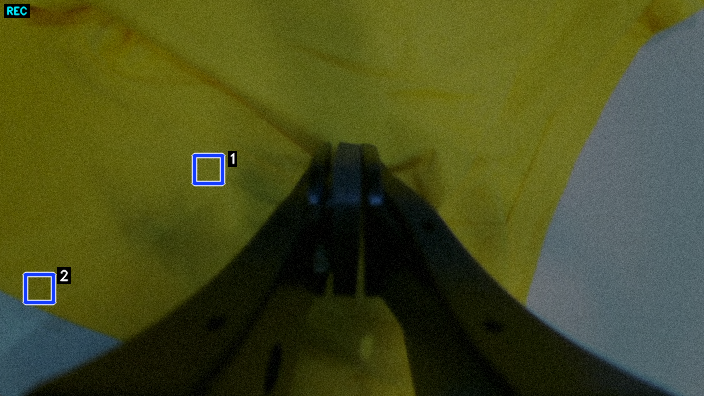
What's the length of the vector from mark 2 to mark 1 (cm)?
roughly 9.1 cm
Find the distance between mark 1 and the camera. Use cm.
14.4 cm.
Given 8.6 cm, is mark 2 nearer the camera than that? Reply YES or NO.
NO.
